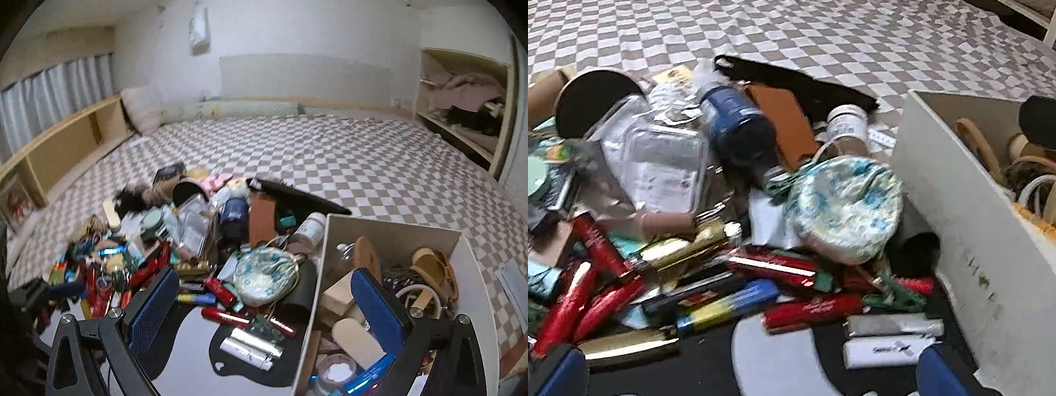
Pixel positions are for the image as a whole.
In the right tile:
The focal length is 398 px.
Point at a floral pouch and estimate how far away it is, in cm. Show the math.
Location: (842, 204)
Edges: (794, 182), (895, 230)
Span in the image = √((895 - 794)² + (230 - 182)²) = 112 px
Real span ≈ 9.1 cm
Distance = focal length · real span / span in the image = 398 · 9.1 / 112 = 32.3 cm
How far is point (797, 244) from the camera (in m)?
0.331
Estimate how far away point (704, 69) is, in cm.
40.5
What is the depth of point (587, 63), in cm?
56.1
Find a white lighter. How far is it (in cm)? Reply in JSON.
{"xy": [888, 351], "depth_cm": 27.1}
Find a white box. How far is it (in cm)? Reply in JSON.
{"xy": [965, 212], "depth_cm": 28.2}
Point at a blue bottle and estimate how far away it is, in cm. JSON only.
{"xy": [738, 120], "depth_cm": 32.3}
